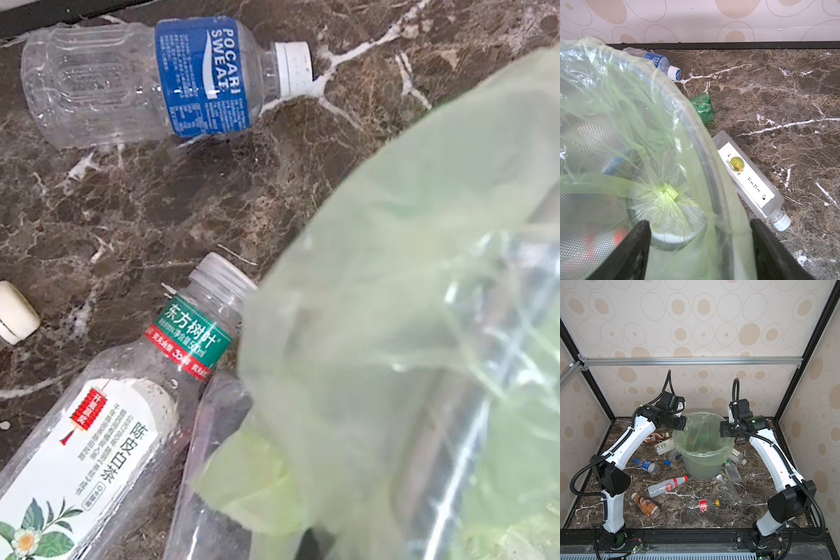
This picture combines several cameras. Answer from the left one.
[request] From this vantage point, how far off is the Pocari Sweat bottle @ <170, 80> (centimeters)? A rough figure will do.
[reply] Estimated at 30 cm.
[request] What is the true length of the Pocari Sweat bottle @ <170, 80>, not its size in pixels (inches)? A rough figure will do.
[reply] I'd put the Pocari Sweat bottle @ <170, 80> at 6 in.
